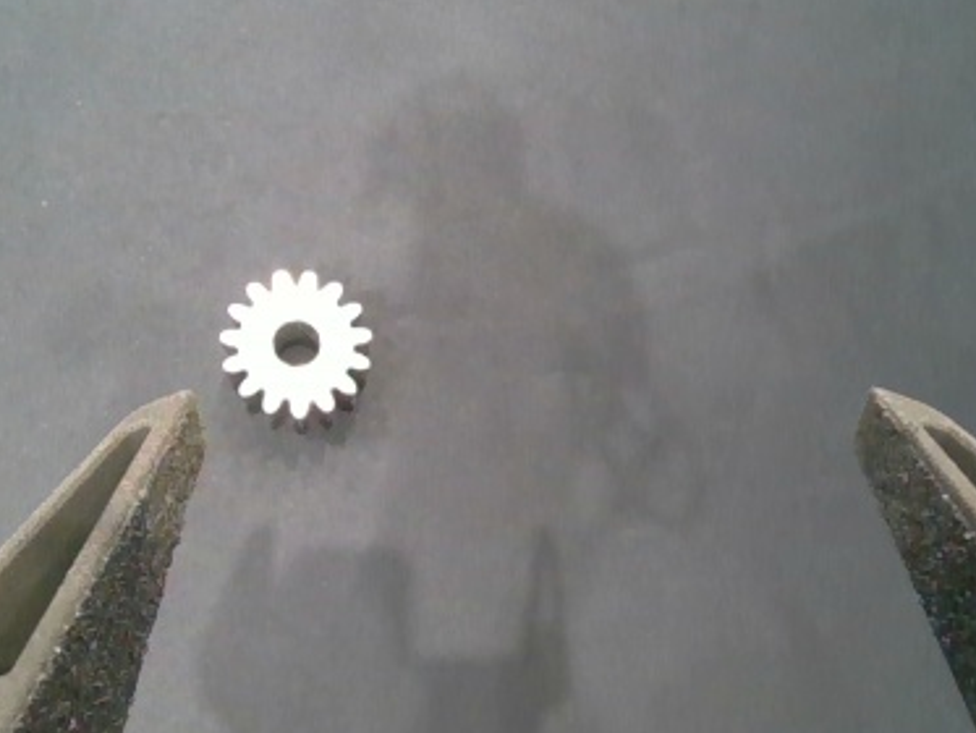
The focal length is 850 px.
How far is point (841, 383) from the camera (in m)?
0.352
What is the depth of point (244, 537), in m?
0.311
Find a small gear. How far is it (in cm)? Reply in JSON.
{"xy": [296, 339], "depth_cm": 30.5}
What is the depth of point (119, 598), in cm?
9.4
